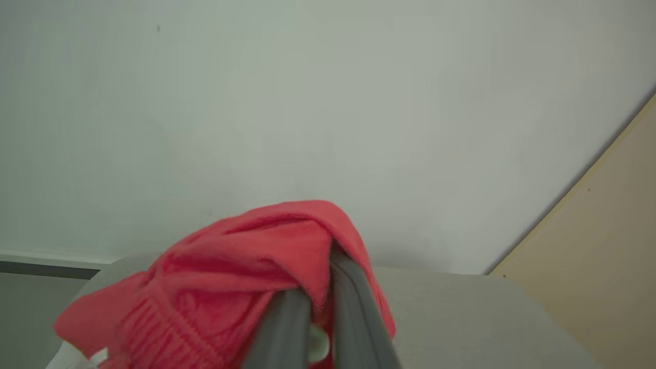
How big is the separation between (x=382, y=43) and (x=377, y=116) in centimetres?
12.8

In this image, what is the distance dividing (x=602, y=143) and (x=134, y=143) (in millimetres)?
1063

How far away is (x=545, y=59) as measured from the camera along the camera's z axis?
0.524 metres

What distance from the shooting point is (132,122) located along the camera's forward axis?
0.422 metres

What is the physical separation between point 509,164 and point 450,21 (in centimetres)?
40.9

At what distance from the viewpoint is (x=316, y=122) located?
0.498 m

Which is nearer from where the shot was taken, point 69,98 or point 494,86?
point 69,98

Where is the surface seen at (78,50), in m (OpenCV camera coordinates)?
(-0.369, -0.229, 0.352)

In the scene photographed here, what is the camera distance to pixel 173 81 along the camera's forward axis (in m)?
0.406

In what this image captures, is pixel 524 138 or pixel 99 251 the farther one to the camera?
pixel 524 138

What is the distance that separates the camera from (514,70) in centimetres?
53.0

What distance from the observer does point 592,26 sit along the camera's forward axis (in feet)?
1.515

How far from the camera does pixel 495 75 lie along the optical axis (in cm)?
52.7

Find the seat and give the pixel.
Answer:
(462,307)

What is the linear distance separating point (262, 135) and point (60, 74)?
0.315 metres

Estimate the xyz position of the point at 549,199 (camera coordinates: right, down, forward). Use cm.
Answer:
(62.7, -1.3, 68.9)

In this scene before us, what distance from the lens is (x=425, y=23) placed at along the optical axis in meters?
0.446

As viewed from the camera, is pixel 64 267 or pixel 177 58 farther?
pixel 64 267
